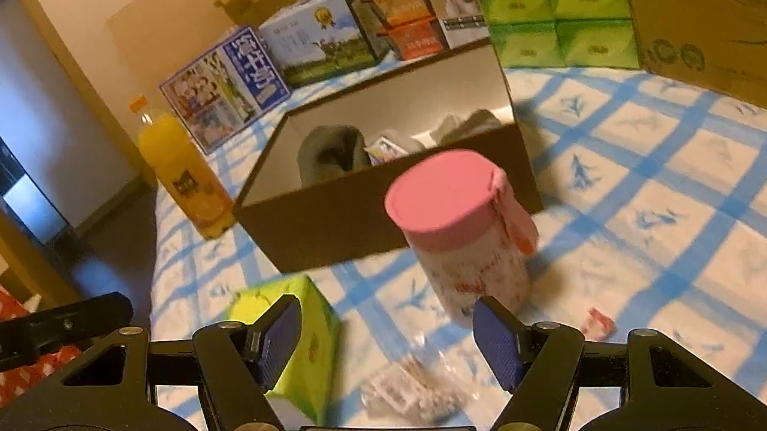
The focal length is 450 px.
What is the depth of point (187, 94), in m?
1.020
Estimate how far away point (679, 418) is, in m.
0.053
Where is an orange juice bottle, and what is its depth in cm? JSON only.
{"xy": [166, 146], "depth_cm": 65.7}
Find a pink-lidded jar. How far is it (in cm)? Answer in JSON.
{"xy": [463, 222], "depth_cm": 31.8}
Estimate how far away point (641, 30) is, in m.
0.533
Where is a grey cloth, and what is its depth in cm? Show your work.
Position in the image: (329, 152)
Edge pixels: (297, 160), (364, 141)
Size in pixels = √((364 - 297)² + (160 - 141)²) = 70 px
Actual size ≈ 9.4 cm
Distance from the camera = focal length · actual size / size in pixels = 450 · 9.4 / 70 = 60.4 cm
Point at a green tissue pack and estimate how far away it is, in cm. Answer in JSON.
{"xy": [589, 43], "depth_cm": 61.3}
